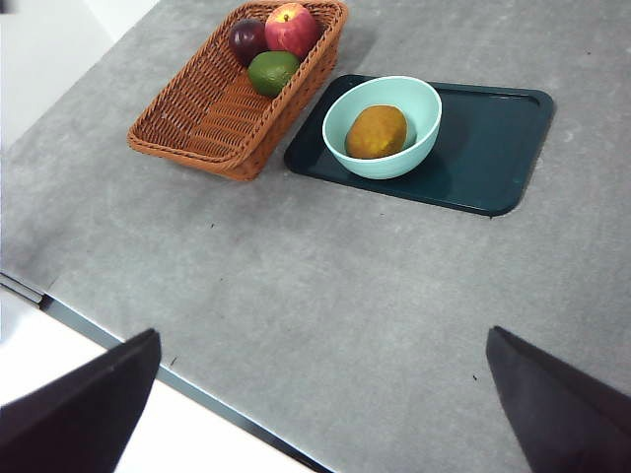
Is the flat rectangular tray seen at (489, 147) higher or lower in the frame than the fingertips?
The flat rectangular tray seen at (489, 147) is higher in the frame.
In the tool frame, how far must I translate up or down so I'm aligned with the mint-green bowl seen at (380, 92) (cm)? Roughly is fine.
It's 4cm up in the gripper's frame.
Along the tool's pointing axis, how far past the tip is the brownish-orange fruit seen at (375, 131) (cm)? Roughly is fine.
I'd say 36cm.
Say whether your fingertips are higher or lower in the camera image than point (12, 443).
The fingertips are higher in the camera image.
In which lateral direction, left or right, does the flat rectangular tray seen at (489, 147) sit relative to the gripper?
Right for the flat rectangular tray seen at (489, 147).
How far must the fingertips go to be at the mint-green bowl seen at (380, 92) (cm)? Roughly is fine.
About 41cm straight-line.
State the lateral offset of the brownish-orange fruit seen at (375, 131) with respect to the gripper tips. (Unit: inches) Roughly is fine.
Maybe 2in to the right.
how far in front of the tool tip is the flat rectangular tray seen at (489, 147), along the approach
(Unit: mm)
About 353mm.
